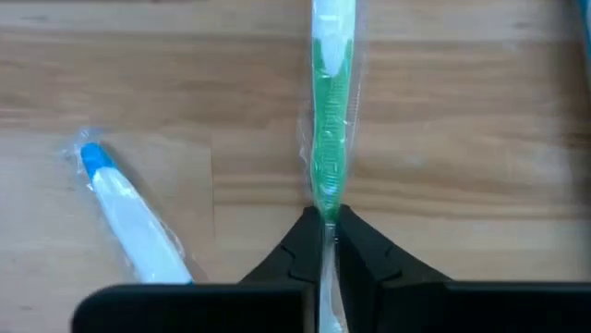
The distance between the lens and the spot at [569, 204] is 10.2 cm.
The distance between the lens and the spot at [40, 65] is 9.3 cm.
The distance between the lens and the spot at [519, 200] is 10.2 cm.
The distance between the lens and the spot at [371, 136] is 9.8 cm.
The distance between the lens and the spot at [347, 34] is 9.3 cm.
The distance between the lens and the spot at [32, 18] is 9.1 cm.
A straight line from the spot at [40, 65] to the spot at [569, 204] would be 18.1 cm long.
